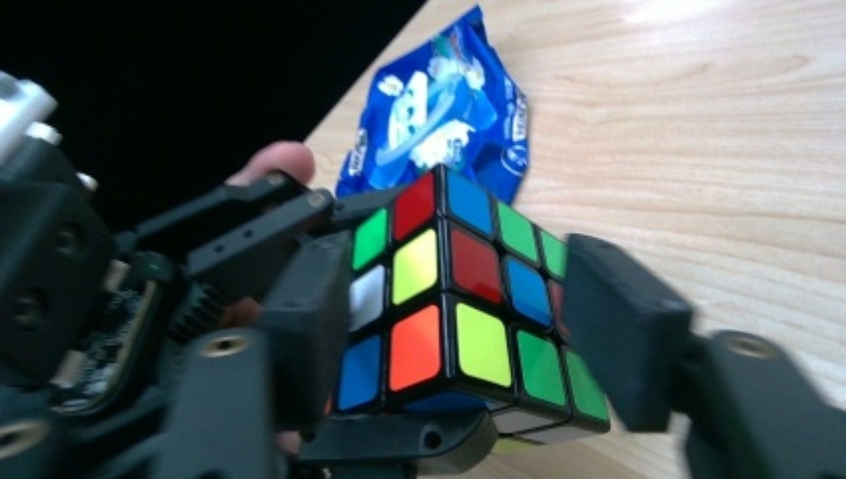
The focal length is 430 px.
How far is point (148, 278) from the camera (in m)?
0.125
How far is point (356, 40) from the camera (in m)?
0.791
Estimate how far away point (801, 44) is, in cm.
21.7
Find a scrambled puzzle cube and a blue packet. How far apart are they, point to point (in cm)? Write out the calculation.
Scrambled puzzle cube: at (455, 348), depth ≈ 9.3 cm
Blue packet: at (445, 108), depth ≈ 29.0 cm
Difference across the image ≈ 11.2 cm
Depth difference = 29.0 − 9.3 = 19.7 cm
Total distance = √(difference across the image² + depth difference²) = √(11.2² + 19.7²) = 22.7 cm
